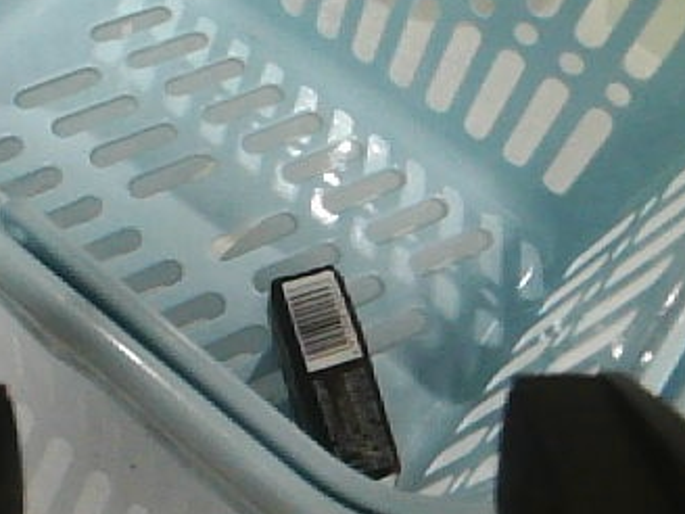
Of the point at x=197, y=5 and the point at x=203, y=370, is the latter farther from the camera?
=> no
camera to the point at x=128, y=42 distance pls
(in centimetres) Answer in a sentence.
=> The depth of the point at x=128, y=42 is 44.7cm.
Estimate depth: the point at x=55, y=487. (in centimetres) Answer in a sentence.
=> From where the picture was taken, the point at x=55, y=487 is about 37.4cm away.
